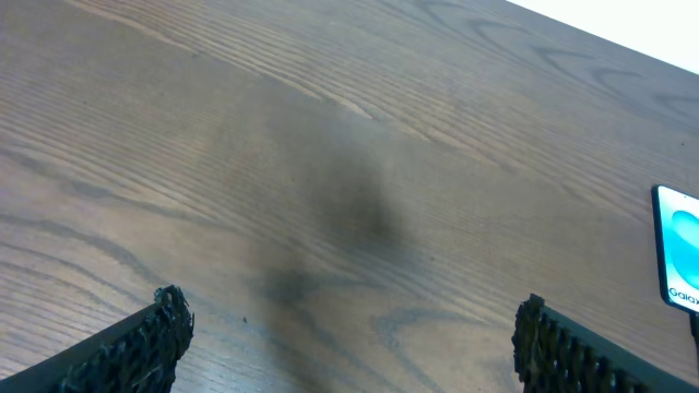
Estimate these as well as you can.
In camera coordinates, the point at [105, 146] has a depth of 33.6 centimetres.
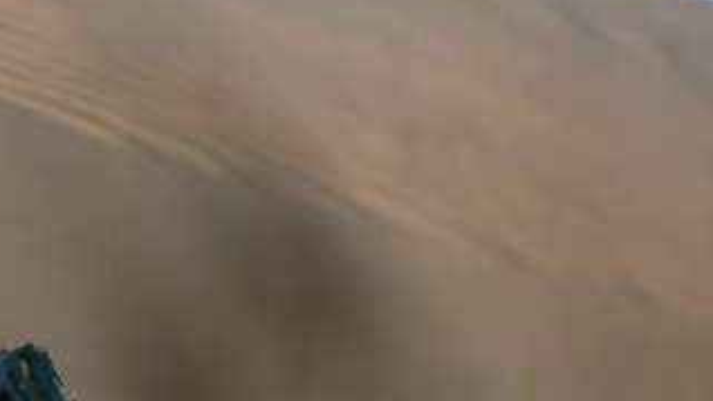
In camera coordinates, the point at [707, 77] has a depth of 57.4 centimetres.
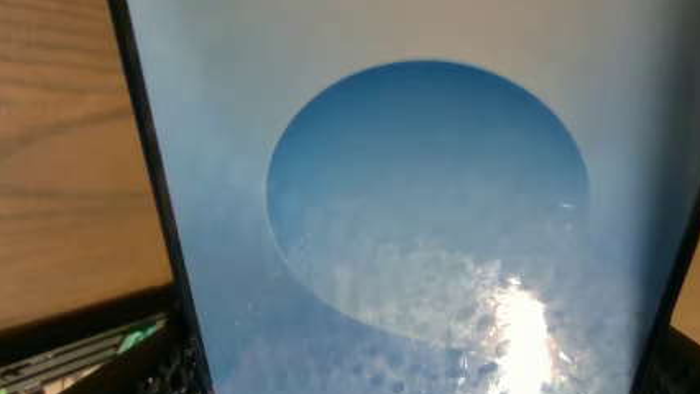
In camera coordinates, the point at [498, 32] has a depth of 6.3 centimetres.
